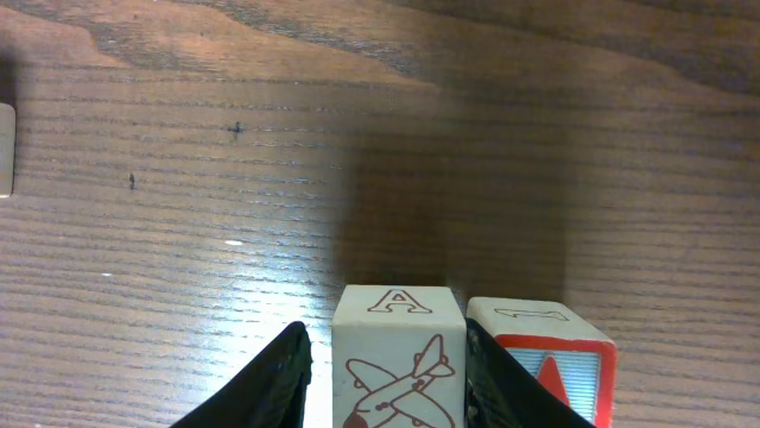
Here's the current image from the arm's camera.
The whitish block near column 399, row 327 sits 15 mm from the gripper's fingertips.
